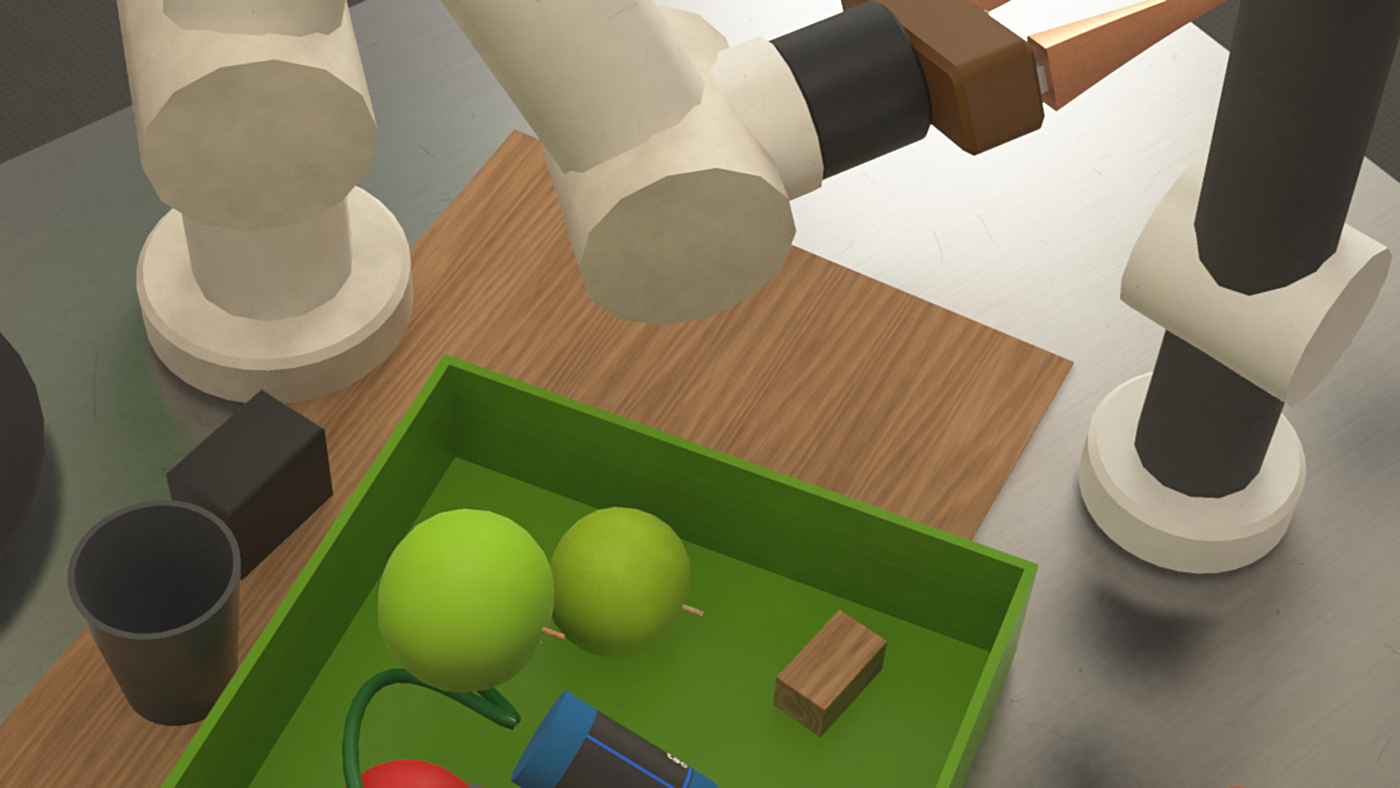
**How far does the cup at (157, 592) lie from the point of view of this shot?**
approx. 42.5 inches

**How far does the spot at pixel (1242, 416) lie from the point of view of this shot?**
approx. 42.9 inches

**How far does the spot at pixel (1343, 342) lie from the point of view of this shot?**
approx. 42.1 inches

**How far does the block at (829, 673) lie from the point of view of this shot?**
approx. 42.2 inches

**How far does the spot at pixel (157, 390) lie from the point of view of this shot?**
approx. 47.3 inches

